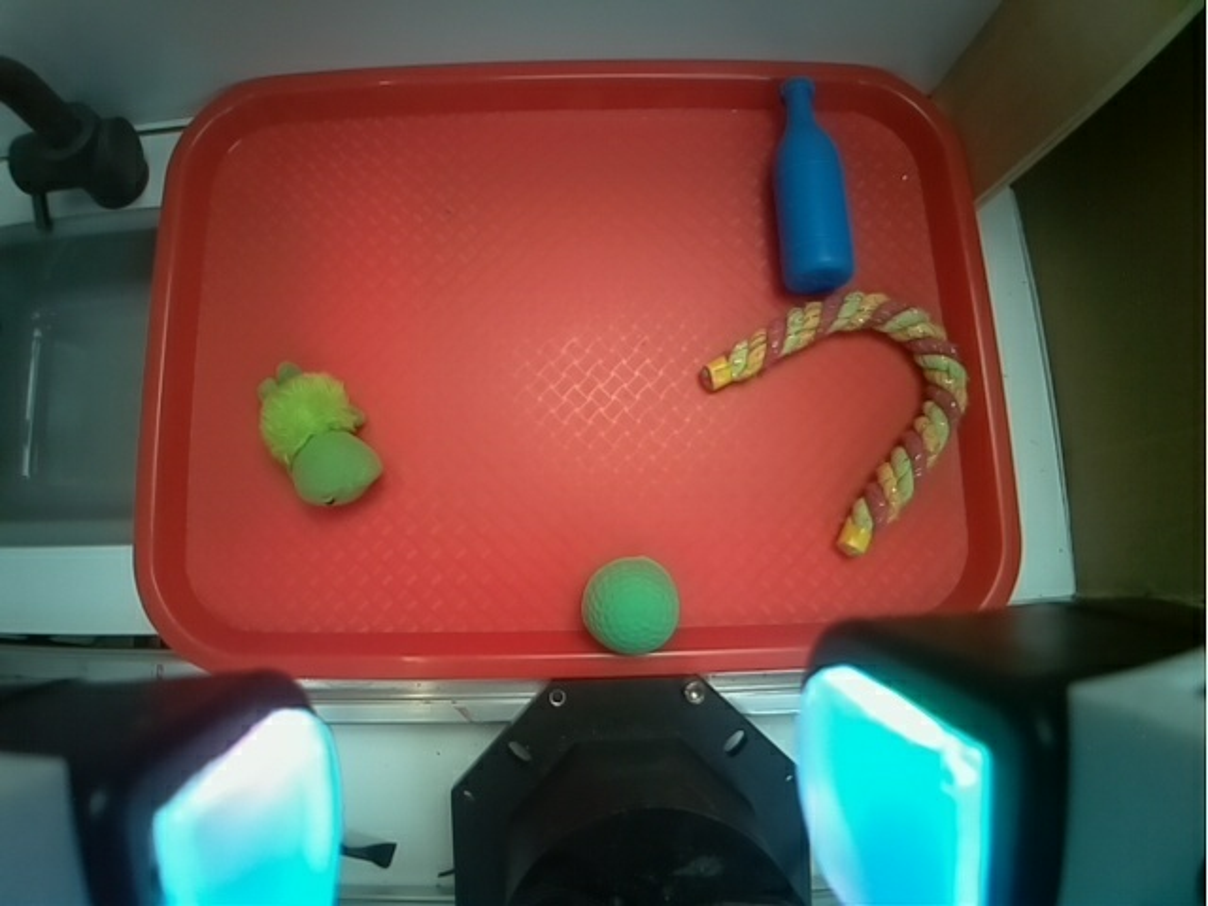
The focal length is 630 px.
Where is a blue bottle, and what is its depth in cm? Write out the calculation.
Position in the image: (814, 187)
Opposite edges: (773, 189), (845, 183)
Size in the image = sqrt((845 - 773)^2 + (189 - 183)^2) = 72 px
Real size: about 3.3 cm
Depth = focal length * real size / size in the image = 630 * 3.3 / 72 = 28.9 cm
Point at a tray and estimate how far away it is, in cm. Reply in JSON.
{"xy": [567, 652], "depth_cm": 27.0}
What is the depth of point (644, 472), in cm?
29.3
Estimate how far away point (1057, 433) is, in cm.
30.1
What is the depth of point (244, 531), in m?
0.289
